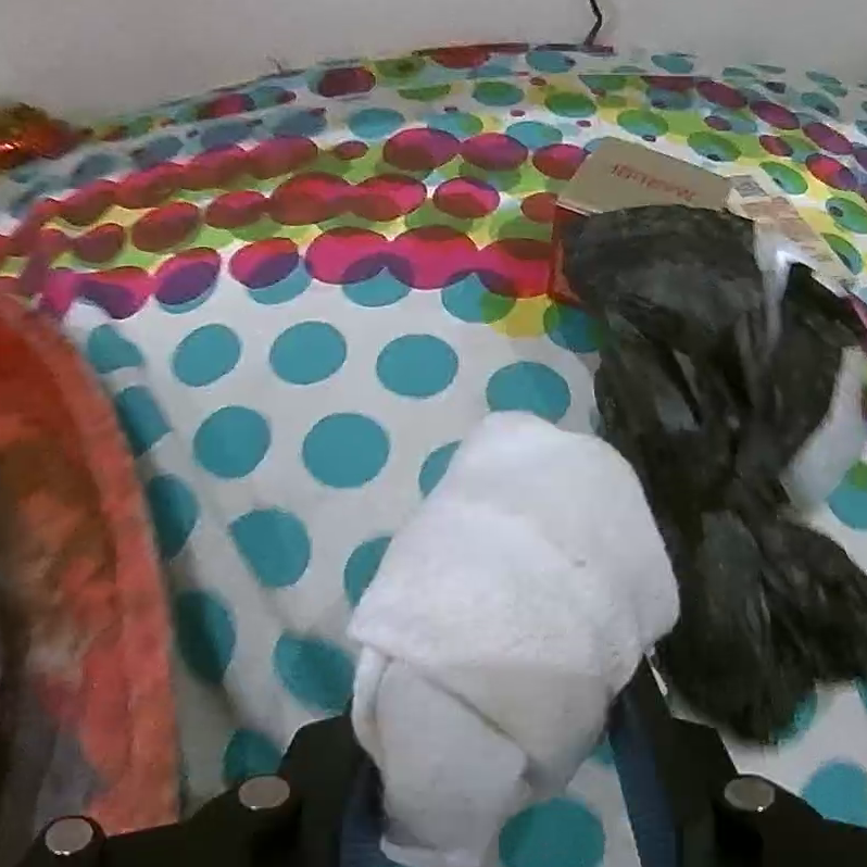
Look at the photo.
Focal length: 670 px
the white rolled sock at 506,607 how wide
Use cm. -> 4.1
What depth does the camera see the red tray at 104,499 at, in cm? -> 13.1
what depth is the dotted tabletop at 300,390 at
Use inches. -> 7.6
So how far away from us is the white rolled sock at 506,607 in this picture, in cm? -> 9.2
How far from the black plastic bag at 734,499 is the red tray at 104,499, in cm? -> 14.4
